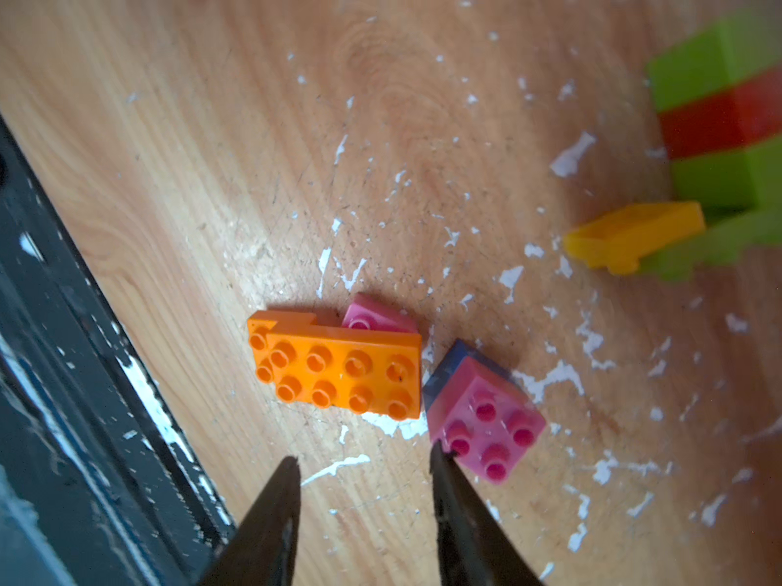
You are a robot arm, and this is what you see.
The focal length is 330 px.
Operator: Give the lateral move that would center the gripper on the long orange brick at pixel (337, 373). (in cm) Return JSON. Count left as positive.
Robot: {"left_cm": 1.2}
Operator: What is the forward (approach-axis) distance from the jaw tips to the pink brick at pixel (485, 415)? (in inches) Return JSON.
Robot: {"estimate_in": 1.0}
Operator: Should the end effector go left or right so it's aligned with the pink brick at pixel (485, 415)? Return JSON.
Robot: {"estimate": "right"}
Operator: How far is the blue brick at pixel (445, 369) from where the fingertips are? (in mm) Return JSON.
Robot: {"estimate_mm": 66}
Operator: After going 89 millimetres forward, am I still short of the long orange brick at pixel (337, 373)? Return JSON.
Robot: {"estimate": false}
